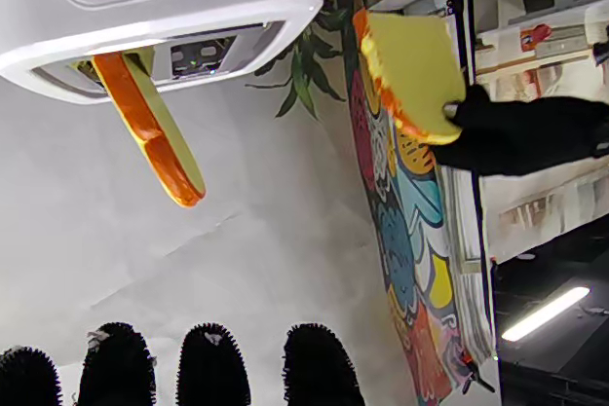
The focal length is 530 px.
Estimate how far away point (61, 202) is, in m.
0.737
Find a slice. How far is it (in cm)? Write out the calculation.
Location: (406, 42)
Edge pixels: (397, 15), (436, 144)
Apparent size = √((436 − 397)² + (144 − 15)²) = 135 px
True size ≈ 12.1 cm
Distance = focal length × true size ÷ apparent size = 530 × 12.1 ÷ 135 = 47.5 cm
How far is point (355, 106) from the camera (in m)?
1.172
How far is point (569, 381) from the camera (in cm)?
341.0
